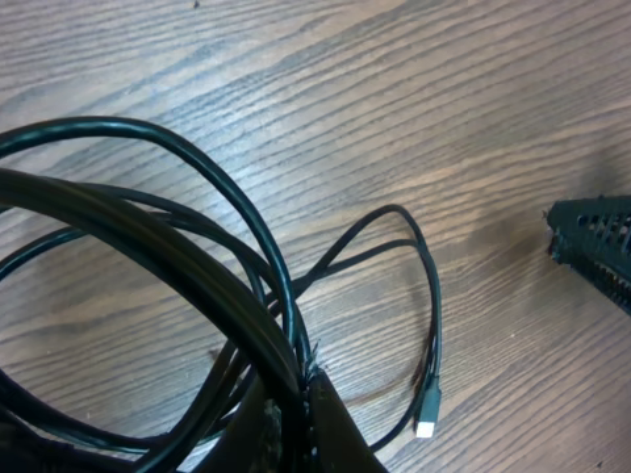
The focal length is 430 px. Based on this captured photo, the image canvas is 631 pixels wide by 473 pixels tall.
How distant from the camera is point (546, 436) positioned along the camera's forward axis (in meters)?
0.352

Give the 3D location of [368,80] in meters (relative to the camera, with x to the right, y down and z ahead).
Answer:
(0.035, -0.104, 0.285)

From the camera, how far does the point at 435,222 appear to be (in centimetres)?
30.7

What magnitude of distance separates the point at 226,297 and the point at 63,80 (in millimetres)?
217

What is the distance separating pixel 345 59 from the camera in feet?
0.917

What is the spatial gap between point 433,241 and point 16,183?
272 mm

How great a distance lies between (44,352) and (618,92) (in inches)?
17.97

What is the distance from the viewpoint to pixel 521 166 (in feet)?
1.077

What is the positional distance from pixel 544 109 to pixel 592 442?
0.282 m

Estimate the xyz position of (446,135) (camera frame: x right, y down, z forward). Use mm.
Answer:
(93, -71, 306)

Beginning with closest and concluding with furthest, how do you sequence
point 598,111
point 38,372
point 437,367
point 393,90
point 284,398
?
point 284,398
point 38,372
point 393,90
point 437,367
point 598,111

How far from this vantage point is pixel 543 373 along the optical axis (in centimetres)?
34.7

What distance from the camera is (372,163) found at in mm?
289

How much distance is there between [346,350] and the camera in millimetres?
291

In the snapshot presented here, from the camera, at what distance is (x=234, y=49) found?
0.257 metres

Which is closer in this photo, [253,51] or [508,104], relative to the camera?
[253,51]

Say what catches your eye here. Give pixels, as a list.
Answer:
- cables (183, 225)
